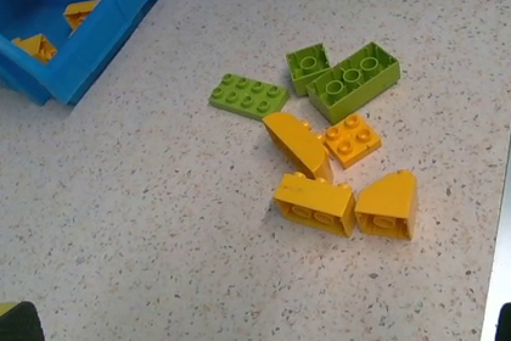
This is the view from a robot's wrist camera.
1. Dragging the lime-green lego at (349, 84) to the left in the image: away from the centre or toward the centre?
toward the centre
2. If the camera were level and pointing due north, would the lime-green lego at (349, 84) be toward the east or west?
east
